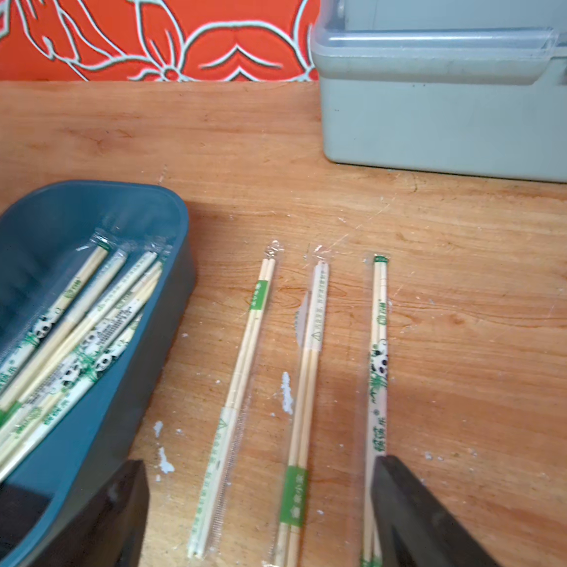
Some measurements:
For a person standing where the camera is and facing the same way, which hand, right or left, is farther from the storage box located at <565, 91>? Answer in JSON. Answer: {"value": "left"}
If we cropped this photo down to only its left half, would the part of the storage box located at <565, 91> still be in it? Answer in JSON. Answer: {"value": "no"}
